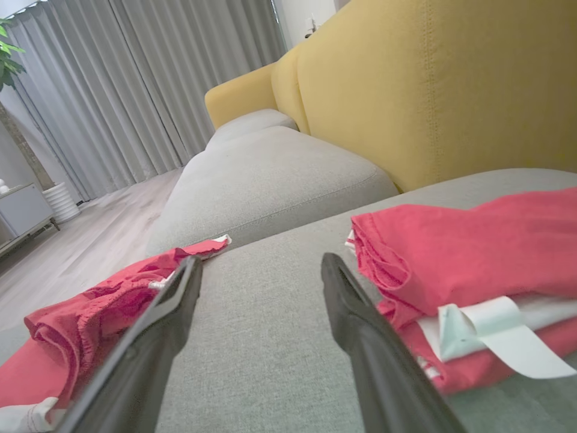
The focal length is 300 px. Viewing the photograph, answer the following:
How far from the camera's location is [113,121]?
323.9 cm

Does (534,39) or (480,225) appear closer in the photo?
(480,225)

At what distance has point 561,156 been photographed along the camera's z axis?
1.784 feet

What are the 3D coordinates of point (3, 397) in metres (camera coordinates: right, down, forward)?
(-0.219, 0.139, 0.190)

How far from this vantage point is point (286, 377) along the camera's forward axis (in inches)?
7.40

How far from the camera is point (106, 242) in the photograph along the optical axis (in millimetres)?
1796

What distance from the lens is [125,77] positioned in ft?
10.211

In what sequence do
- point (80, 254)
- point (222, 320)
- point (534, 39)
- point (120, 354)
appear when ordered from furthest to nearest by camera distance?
1. point (80, 254)
2. point (534, 39)
3. point (222, 320)
4. point (120, 354)

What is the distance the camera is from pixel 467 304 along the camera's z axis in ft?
0.578

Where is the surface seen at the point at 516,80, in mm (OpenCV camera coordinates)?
(339, -202, 481)

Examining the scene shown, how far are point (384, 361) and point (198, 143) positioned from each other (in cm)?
366.9

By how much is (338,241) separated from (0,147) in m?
3.539

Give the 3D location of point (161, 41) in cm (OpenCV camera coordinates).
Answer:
(-131.3, -181.3, 306.0)

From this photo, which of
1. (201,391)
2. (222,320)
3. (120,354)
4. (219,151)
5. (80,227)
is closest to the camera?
(120,354)

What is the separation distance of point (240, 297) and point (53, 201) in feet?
10.709

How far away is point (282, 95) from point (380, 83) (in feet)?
4.897

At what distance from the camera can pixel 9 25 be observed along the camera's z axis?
2763 millimetres

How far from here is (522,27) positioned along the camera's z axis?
454 millimetres

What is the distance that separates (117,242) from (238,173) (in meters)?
1.351

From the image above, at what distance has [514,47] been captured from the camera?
0.463 m

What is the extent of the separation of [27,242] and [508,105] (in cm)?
346.5

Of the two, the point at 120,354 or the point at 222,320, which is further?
the point at 222,320
